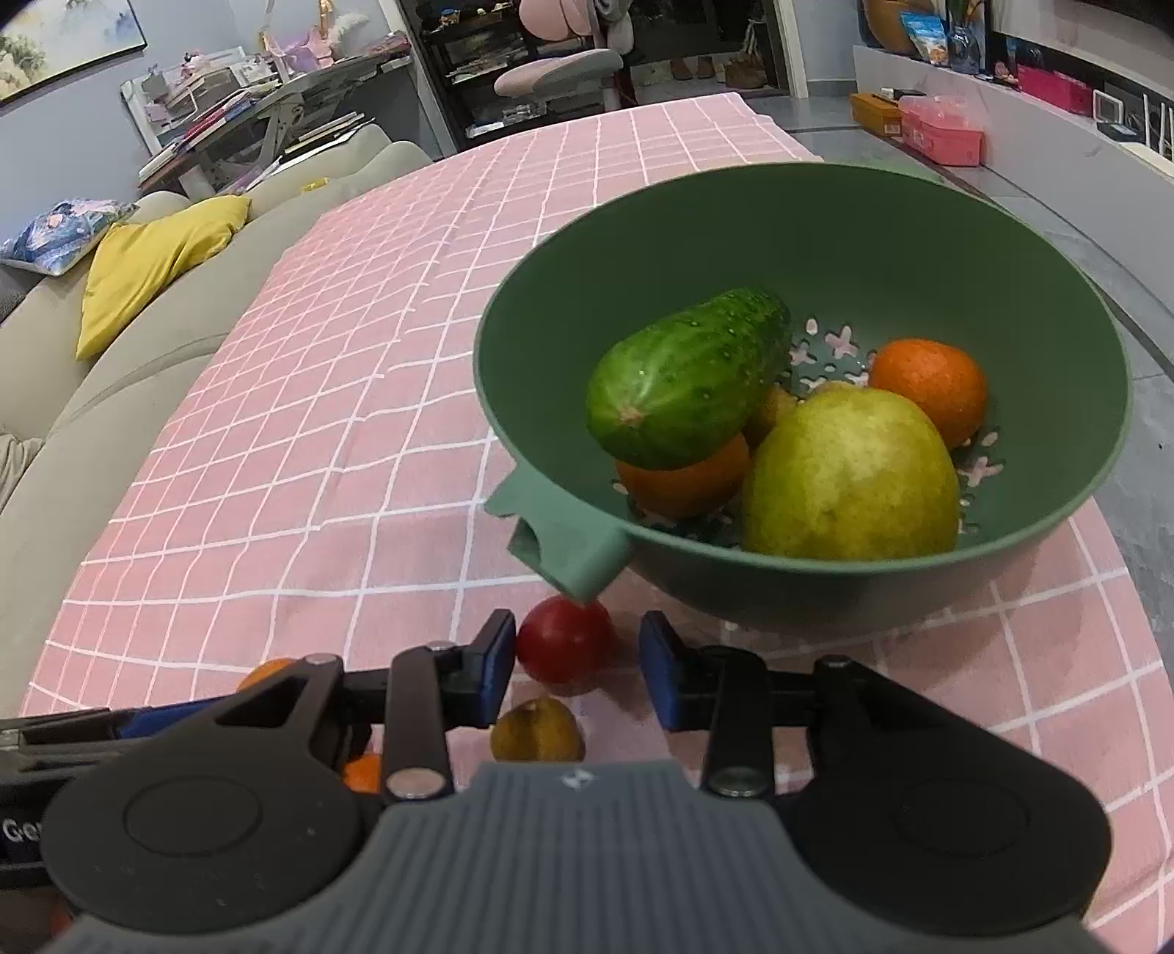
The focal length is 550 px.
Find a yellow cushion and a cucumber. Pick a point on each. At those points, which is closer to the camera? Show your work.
Yellow cushion: pixel (136, 260), depth ~ 84.4 cm
Cucumber: pixel (670, 392), depth ~ 10.3 cm
Depths: 10.3 < 84.4
Closer to the camera: cucumber
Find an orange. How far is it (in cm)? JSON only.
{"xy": [935, 376], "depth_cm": 15.0}
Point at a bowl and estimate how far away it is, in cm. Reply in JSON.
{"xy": [874, 256], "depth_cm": 19.0}
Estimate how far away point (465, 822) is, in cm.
4.8
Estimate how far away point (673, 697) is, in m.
0.09
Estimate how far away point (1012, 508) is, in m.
0.13
